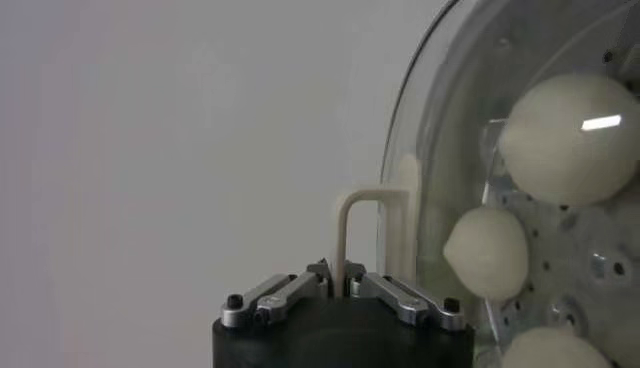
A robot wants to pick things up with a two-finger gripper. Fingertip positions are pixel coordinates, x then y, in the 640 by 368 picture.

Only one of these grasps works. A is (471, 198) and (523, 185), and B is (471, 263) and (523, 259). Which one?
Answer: B

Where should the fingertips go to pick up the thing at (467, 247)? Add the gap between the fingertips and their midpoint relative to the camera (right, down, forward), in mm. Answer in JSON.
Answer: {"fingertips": [[481, 200], [492, 307]], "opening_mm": 90, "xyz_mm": [142, 57, 281]}

